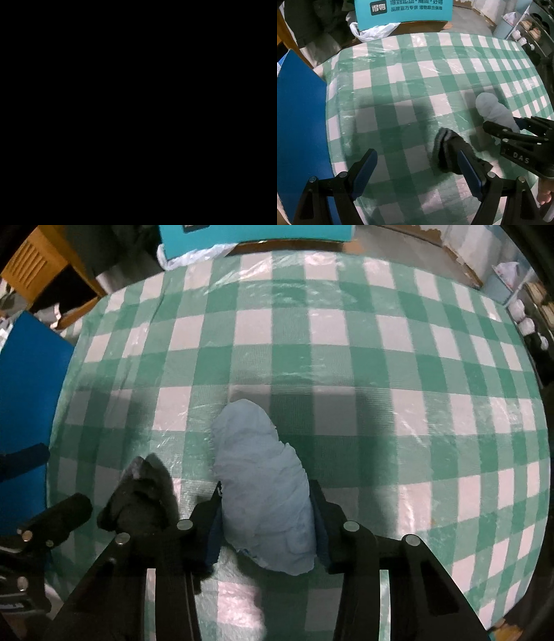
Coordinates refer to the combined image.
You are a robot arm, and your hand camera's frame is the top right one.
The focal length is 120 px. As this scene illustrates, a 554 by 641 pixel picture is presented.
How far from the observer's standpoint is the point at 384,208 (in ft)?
0.389

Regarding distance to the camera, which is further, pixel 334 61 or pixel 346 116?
pixel 334 61

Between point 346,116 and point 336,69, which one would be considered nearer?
point 346,116

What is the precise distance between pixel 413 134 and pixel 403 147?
0.078 ft

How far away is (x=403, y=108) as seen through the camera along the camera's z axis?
0.175 metres

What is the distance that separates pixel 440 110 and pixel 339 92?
164mm

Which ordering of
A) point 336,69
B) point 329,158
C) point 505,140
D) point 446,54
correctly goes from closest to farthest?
point 505,140, point 329,158, point 336,69, point 446,54

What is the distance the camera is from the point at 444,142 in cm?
15.2

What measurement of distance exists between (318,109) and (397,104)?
0.425 ft

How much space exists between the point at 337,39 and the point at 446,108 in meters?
0.744

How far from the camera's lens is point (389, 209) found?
0.119m

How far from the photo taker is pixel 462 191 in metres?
0.142

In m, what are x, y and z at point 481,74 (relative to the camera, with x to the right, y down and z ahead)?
(0.140, -0.082, 0.217)

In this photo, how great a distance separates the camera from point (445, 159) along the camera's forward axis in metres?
0.137

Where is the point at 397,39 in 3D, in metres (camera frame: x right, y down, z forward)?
(-0.035, -0.143, 0.200)

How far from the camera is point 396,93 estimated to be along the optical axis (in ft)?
0.589

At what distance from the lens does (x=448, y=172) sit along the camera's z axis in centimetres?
15.2
